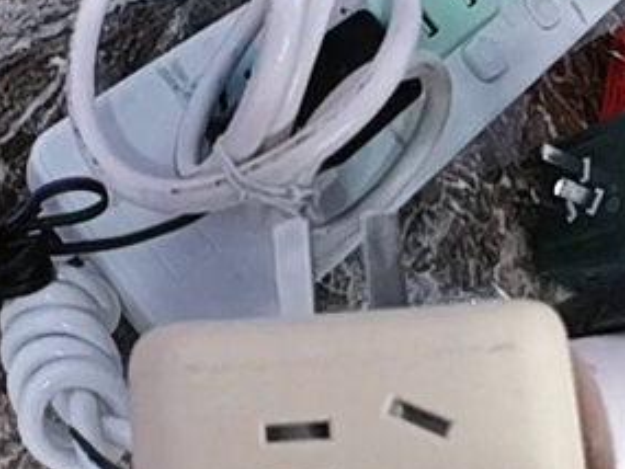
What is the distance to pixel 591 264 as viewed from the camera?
0.253 metres

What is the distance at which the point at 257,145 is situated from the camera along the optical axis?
0.150 meters

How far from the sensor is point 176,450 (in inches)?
3.29

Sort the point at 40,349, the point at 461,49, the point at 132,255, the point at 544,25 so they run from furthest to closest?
the point at 544,25, the point at 461,49, the point at 132,255, the point at 40,349

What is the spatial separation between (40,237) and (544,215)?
18.1 centimetres

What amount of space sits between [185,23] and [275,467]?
191mm

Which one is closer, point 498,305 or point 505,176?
point 498,305

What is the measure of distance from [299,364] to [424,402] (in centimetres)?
1.5

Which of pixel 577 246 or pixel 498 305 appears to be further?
pixel 577 246

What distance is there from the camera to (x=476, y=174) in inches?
10.95

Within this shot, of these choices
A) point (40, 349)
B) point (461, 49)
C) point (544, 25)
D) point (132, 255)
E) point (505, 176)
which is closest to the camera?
point (40, 349)

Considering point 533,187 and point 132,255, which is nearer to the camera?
point 132,255

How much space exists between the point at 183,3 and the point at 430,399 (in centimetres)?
19.5

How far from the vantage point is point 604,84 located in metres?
0.318

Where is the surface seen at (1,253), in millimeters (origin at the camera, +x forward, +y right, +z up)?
(191, -84, -6)

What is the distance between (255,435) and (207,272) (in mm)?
122

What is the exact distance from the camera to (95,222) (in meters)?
0.199

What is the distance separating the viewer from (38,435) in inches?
7.15

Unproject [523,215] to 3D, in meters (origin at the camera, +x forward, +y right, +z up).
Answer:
(0.283, 0.081, 0.007)

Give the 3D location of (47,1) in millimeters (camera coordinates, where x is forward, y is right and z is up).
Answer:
(225, -87, 73)

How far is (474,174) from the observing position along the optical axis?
0.277 meters

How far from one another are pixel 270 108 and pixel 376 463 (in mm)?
81

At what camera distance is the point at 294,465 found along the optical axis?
83mm
